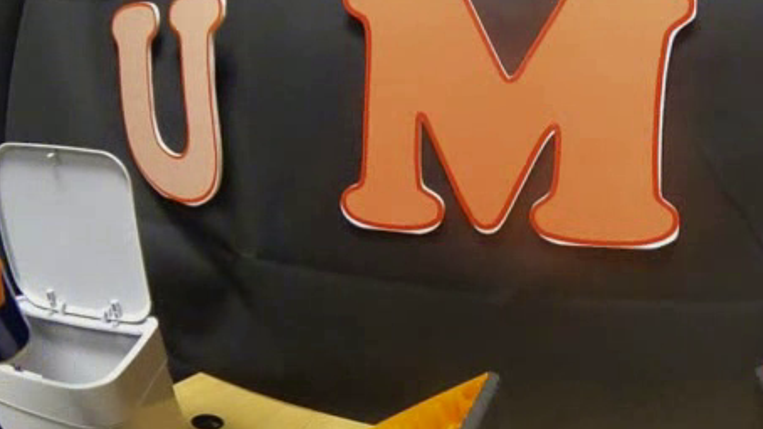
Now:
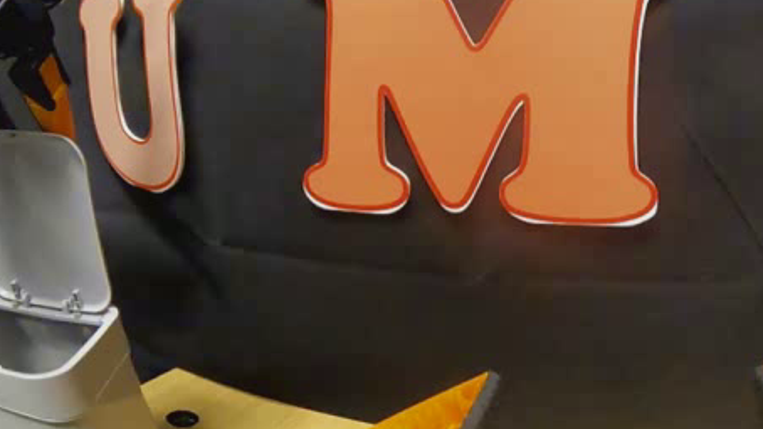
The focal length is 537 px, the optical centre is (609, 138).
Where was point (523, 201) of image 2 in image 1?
[552, 224]
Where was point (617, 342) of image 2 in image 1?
[636, 356]
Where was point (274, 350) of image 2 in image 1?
[303, 358]
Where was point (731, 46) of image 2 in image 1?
[752, 79]
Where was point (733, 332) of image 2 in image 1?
[746, 348]
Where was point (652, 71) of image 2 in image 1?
[677, 103]
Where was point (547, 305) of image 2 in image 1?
[571, 321]
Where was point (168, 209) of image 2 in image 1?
[203, 222]
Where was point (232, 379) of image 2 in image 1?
[256, 384]
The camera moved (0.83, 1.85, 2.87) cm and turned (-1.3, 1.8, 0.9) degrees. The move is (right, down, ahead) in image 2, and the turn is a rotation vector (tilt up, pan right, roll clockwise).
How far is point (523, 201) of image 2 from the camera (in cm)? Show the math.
Match in image 1: (552, 224)
Lens distortion: too large to triangulate
Depth by eye ≈ 49.3 cm
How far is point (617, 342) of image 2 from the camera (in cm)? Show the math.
Match in image 1: (636, 356)
Lens distortion: too large to triangulate
Depth by eye ≈ 53.6 cm
